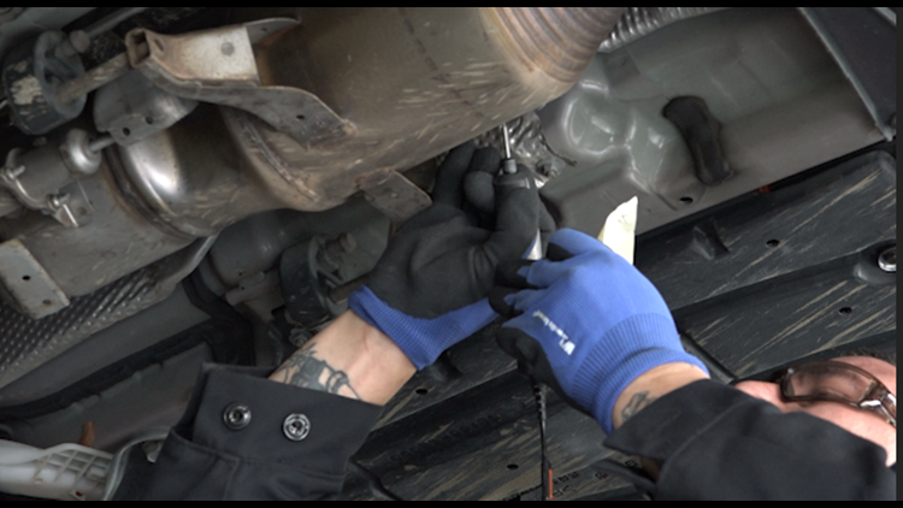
What depth would a depth sensor at the camera report for the metal clamp seen at 234,76? Answer in a sentence.
=> The metal clamp seen at 234,76 appears at a camera distance of 1.047 m.
How far into the scene is the black jacket sleeve seen at 259,442, counting from the camera? Answer in a sentence.
=> From the look of it, the black jacket sleeve seen at 259,442 is 1.126 m from the camera.
Give me the range from the camera to point 748,110. Answer in a sentence.
=> Looking through the camera, point 748,110 is about 1.240 m away.
does the camera sit more than 2 m from the blue glove cuff seen at 420,329
=> No
Tell me the distance from the viewpoint to the blue work glove seen at 452,257. Answer in a sentence.
=> The estimated depth of the blue work glove seen at 452,257 from the camera is 1.158 m.
How far is the metal clamp seen at 234,76 to the blue work glove seen at 452,257? Answer in a sentence.
=> Measured point to point, the metal clamp seen at 234,76 and the blue work glove seen at 452,257 are 0.234 m apart.
Give me the range from the camera to point 525,307. Answer in a sentence.
=> Point 525,307 appears at a camera distance of 1.100 m.
